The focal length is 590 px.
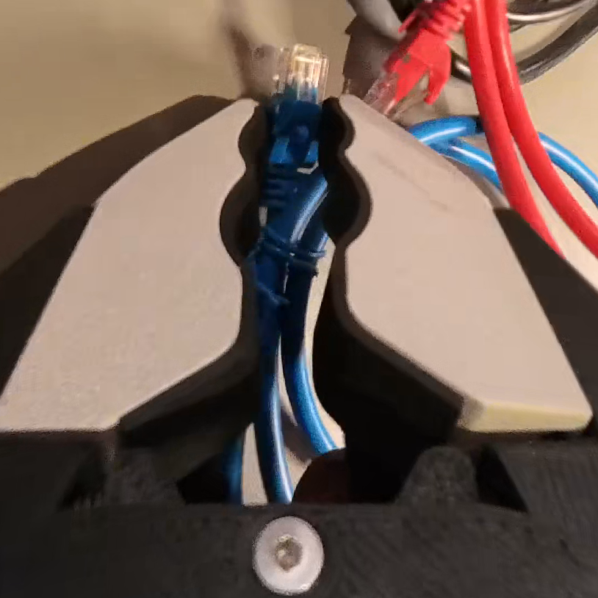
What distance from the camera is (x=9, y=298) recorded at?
8.1 centimetres

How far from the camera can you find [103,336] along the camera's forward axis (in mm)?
77

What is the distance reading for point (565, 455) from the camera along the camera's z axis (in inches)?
2.66

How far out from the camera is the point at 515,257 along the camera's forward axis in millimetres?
86

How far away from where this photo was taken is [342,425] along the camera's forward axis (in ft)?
0.270

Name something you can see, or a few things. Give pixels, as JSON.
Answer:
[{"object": "blue cord", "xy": [290, 173]}]

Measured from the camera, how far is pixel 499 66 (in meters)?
0.133

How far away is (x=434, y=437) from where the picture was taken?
0.071m

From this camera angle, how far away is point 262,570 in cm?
5.7
